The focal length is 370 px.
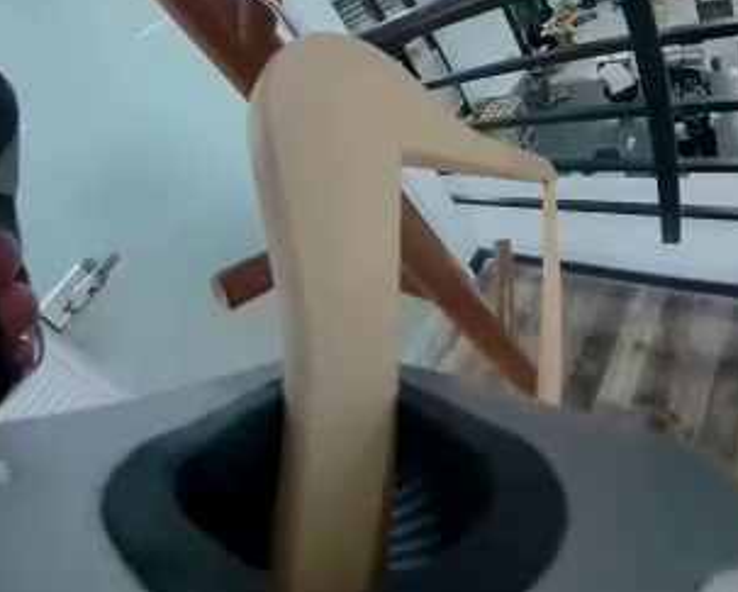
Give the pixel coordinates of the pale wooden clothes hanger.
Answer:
[325,288]

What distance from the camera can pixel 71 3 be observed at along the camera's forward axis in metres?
0.484

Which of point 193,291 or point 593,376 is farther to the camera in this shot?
point 593,376

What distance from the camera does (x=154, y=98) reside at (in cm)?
68.3

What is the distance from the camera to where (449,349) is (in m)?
1.453

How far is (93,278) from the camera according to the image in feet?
2.351

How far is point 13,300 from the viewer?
0.088 meters

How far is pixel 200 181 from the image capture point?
818 millimetres

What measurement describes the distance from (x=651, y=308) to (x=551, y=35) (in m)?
8.707

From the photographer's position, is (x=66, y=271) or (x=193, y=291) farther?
(x=193, y=291)

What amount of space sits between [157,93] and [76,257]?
0.419 m

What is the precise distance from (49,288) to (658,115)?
1483 millimetres

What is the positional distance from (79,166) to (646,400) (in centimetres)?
155.6

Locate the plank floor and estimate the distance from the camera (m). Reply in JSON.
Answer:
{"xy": [661, 337], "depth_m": 1.009}

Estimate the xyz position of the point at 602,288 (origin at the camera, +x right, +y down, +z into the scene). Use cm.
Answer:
(80.7, 1.2, 120.1)

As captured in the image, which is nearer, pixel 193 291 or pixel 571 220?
pixel 193 291

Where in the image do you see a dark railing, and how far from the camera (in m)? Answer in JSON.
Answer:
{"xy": [646, 74], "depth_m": 0.636}

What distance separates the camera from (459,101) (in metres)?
6.158

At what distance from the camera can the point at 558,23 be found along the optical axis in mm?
6455

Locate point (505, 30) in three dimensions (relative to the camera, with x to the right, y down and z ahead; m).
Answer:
(3.102, -5.485, 6.304)
